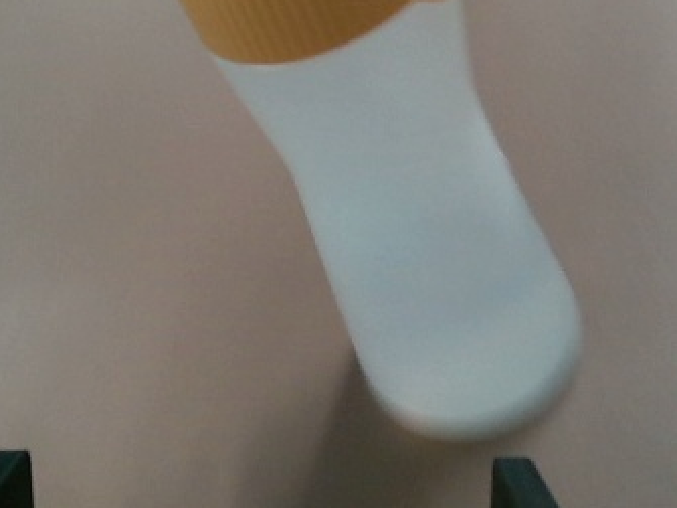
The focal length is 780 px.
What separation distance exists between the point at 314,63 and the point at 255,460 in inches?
6.03

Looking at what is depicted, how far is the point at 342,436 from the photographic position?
0.25m

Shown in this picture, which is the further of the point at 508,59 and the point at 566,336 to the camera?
the point at 508,59

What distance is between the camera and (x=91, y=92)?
0.43 metres

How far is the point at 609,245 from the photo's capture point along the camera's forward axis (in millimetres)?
259

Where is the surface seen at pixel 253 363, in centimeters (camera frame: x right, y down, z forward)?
(-3.0, 3.8, 27.7)

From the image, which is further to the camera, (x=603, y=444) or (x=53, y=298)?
(x=53, y=298)

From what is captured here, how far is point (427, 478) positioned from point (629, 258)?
0.311 ft

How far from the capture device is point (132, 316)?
31.0cm

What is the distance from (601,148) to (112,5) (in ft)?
1.10

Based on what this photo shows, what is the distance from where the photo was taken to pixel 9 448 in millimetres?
290

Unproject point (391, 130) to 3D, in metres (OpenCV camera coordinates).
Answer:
(0.010, -0.025, 0.154)

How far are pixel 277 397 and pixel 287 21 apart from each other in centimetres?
16.0

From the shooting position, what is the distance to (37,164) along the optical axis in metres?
0.40

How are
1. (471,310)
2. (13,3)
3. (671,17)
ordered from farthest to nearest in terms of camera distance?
(13,3), (671,17), (471,310)

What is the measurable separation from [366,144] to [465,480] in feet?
0.38

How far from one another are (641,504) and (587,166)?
0.12m

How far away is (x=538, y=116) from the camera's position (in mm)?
304

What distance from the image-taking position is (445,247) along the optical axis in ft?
0.60

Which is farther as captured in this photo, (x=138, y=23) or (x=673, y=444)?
(x=138, y=23)

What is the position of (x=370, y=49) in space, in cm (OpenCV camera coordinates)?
(0.6, -3.7, 13.8)

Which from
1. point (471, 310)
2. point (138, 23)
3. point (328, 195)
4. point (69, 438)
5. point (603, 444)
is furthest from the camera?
point (138, 23)

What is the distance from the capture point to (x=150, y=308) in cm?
31.0
